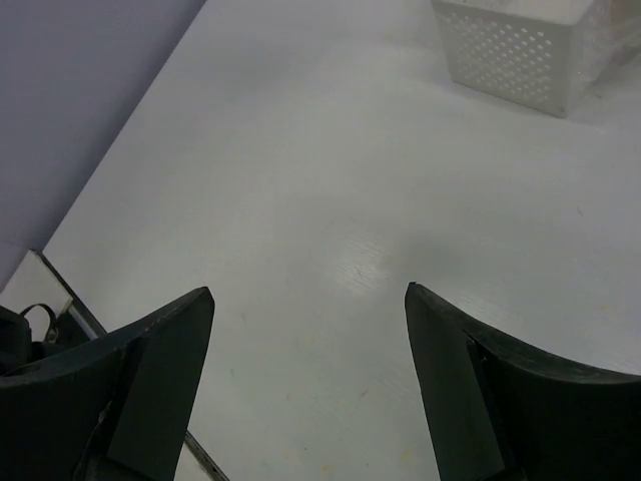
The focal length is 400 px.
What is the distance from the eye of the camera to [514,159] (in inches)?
13.47

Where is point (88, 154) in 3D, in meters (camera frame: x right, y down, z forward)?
(-0.398, -0.151, 0.668)

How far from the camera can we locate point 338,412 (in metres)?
0.336

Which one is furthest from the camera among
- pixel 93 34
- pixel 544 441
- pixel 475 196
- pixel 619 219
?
pixel 93 34

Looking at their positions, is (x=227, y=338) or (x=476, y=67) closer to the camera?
(x=476, y=67)

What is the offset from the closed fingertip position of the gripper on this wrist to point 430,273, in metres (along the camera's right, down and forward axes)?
(0.098, 0.006, 0.192)

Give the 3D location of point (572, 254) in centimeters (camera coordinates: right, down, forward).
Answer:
(18.9, 0.8, 29.6)

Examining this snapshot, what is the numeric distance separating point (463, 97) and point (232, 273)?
30.2cm

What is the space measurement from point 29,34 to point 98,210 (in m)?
0.258

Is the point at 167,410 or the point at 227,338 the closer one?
the point at 167,410

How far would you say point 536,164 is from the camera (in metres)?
0.332

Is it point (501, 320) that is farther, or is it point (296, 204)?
point (296, 204)

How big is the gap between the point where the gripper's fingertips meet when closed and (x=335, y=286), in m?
0.232

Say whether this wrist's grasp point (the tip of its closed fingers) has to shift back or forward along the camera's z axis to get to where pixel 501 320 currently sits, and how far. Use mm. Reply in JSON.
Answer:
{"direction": "forward", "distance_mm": 154}

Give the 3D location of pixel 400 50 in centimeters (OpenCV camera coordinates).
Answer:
(8.8, -21.8, 44.4)

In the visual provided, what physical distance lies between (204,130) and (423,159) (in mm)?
327

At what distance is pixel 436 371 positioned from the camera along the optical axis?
111mm

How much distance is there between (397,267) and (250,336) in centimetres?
16.5

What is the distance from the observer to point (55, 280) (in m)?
0.595

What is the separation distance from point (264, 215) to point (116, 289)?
0.796ft

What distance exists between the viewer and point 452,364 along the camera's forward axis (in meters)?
0.098

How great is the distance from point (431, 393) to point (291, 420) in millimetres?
268

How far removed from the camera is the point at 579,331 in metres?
0.277

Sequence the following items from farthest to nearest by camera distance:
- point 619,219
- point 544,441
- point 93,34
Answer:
1. point 93,34
2. point 619,219
3. point 544,441

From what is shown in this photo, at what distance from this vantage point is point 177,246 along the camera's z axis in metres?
0.501

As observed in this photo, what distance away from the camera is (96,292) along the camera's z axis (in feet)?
1.786

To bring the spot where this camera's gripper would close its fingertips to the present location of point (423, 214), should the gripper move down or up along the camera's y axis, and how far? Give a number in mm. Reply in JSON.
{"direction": "up", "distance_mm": 45}
